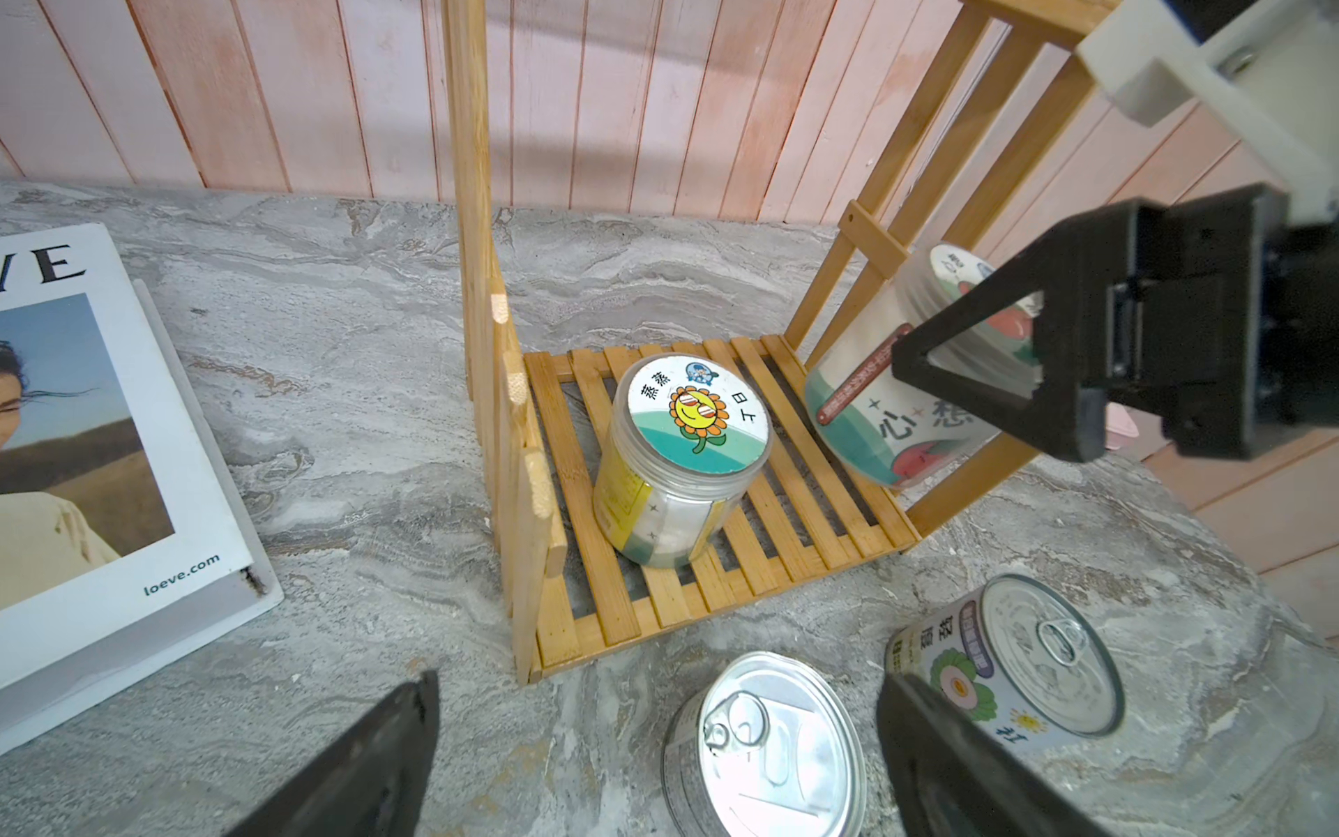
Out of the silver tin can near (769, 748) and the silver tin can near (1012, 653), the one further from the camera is the silver tin can near (1012, 653).
